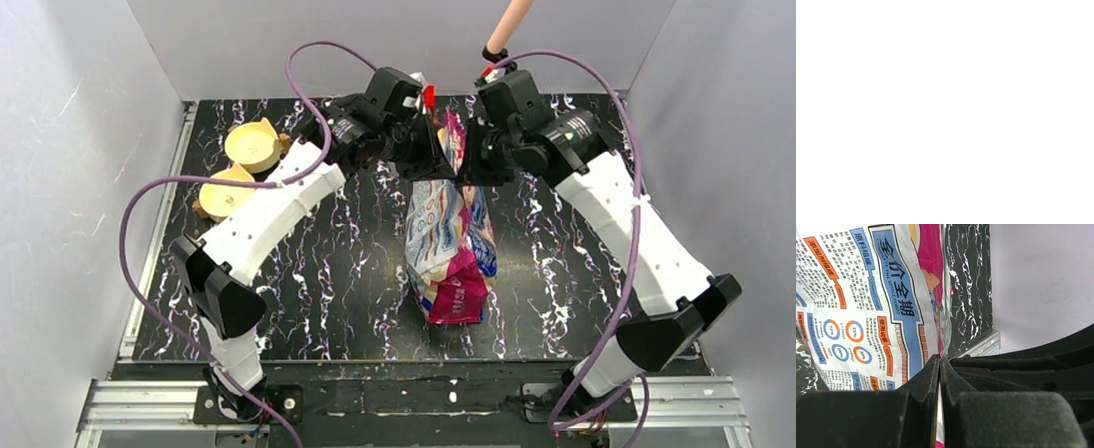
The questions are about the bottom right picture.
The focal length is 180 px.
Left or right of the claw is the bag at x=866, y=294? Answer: Left
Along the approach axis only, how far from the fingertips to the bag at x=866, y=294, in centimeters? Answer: 6.1 centimeters
